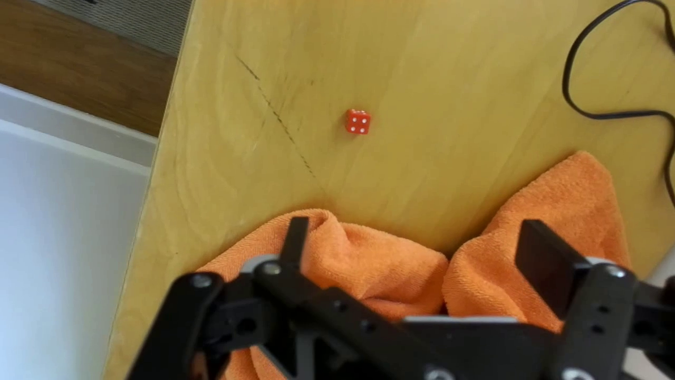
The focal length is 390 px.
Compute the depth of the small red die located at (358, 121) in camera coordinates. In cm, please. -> 28.9 centimetres.
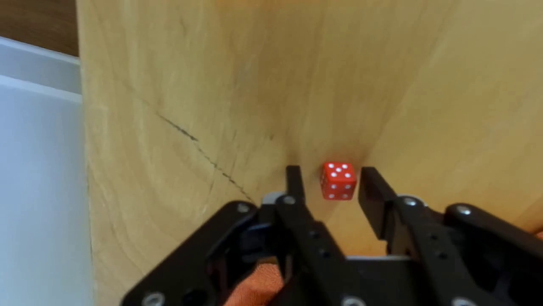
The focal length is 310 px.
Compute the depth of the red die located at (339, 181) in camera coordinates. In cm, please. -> 16.3 centimetres.
